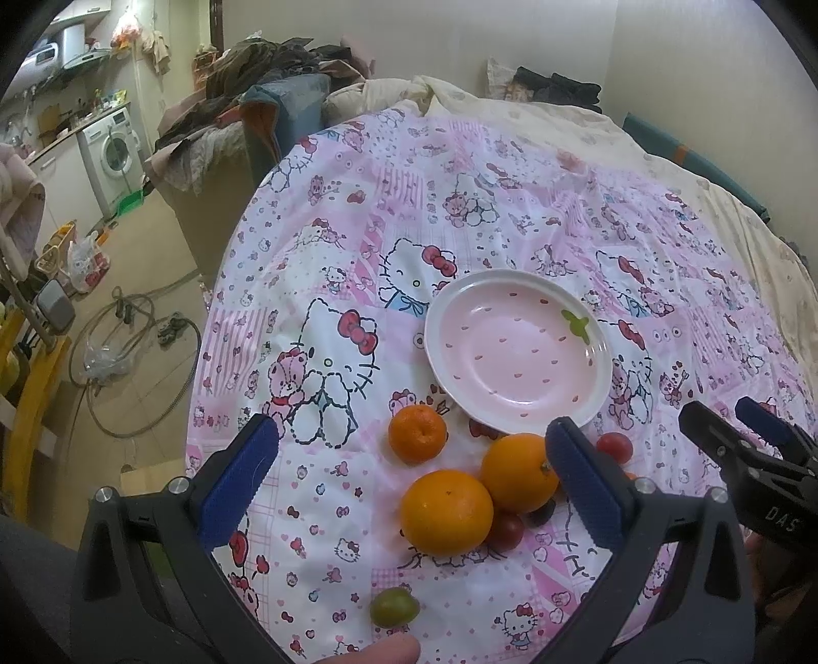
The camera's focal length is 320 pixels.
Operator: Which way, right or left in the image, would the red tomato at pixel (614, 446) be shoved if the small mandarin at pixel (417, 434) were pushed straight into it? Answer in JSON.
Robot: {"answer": "right"}
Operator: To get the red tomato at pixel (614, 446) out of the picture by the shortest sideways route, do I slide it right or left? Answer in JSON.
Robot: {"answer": "right"}
